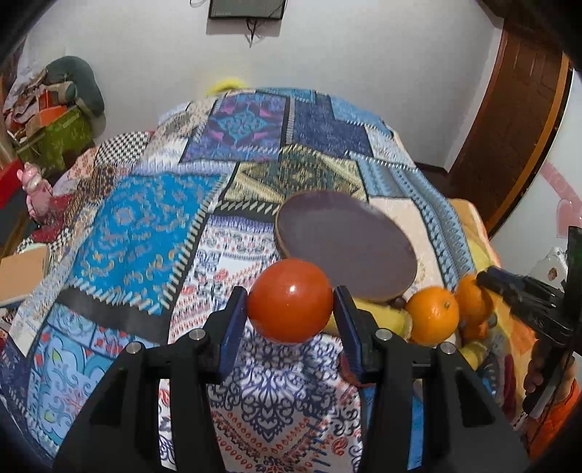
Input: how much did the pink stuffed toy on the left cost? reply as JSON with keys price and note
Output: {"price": null, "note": "can't tell the price from a photo"}
Input: Could you tell me how far apart the red tomato seen at x=291, y=306 and the surface at x=215, y=306 really are (cm)? Reply in plain English.
Output: 12.1 centimeters or so.
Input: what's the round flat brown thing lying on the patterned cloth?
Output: It looks like a round brown plate or shallow dish.
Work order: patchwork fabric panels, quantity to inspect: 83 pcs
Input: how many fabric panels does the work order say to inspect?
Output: 83 pcs
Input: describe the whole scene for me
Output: A black two-fingered gripper is holding a round red-orange fruit or vegetable over a surface covered in patchwork fabric. A brown plate and several pieces of produce sit on the cloth, with another dark robotic hand at the right. Behind are a pale wall, a dark brown wooden door and some stuffed toys at the left.
